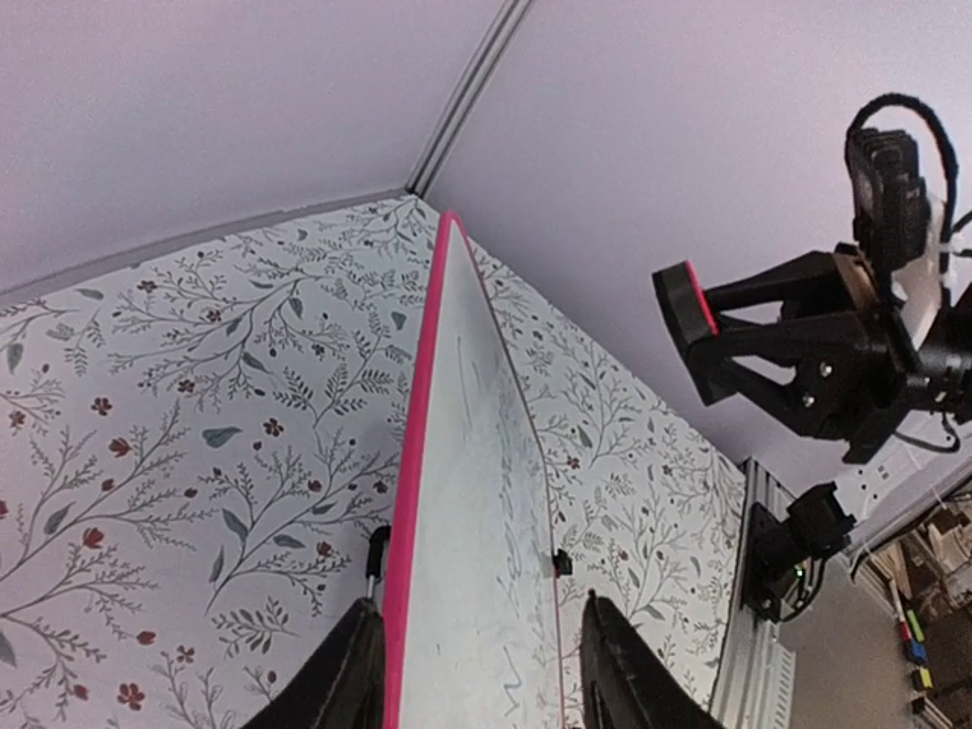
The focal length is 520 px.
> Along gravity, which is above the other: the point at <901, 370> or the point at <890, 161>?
The point at <890, 161> is higher.
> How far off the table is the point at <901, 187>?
It's 37.8 cm up.
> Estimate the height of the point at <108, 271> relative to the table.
Its height is 0.0 cm.
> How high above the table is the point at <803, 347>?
Its height is 30.2 cm.
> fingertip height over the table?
The drop is 25.6 cm.
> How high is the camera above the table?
The camera is at 34.4 cm.
